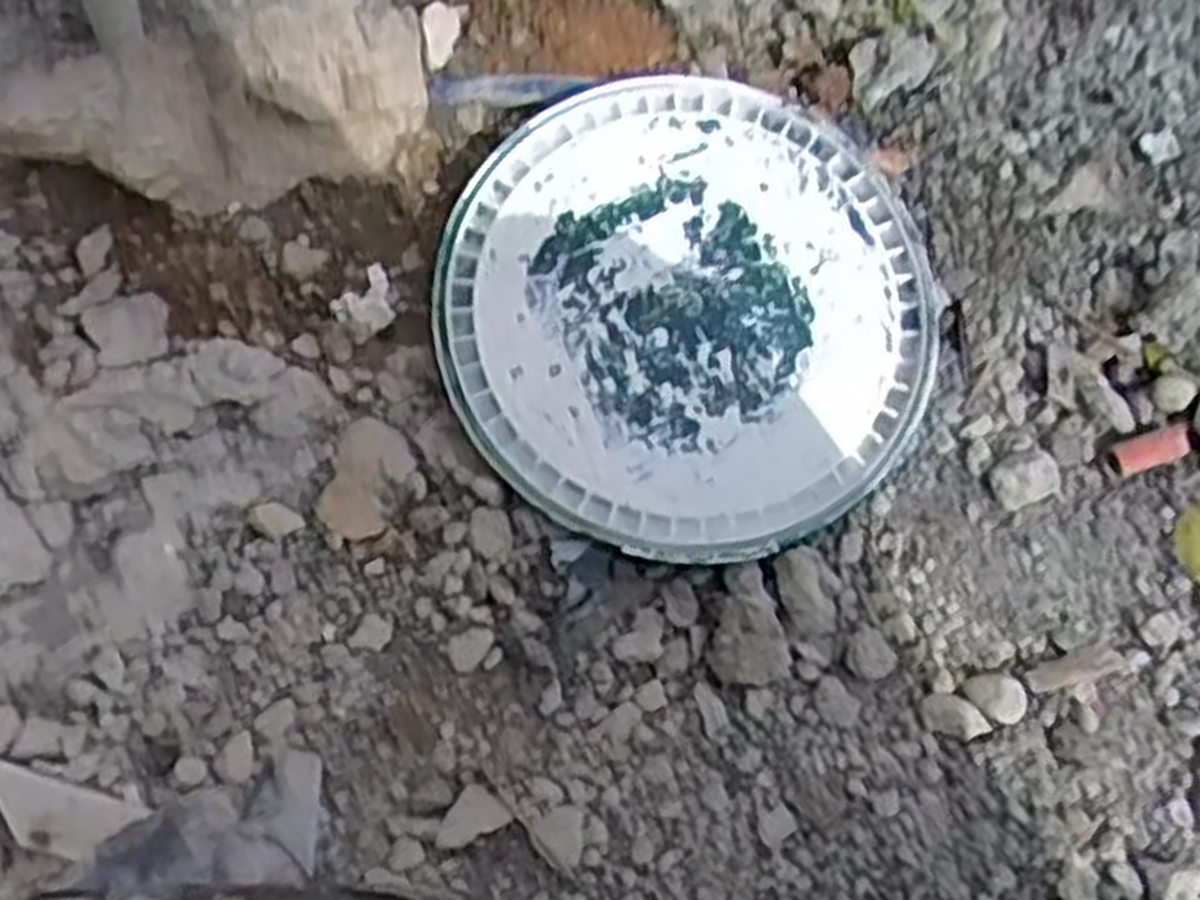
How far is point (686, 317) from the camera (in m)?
0.684
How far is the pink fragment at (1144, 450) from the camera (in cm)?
69.8
